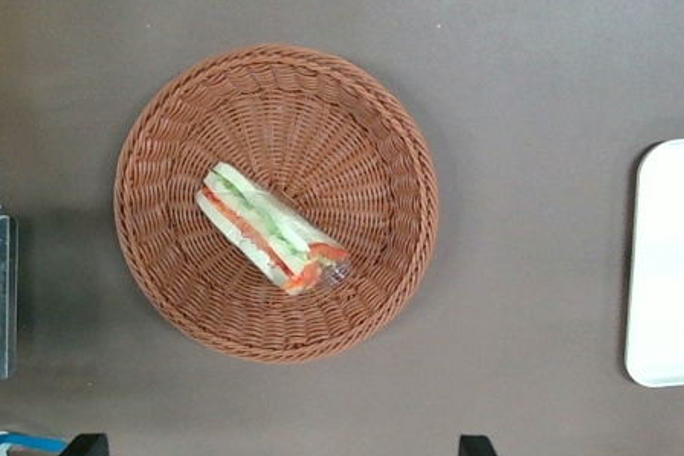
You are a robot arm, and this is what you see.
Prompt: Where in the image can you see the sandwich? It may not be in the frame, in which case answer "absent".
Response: <274, 229>

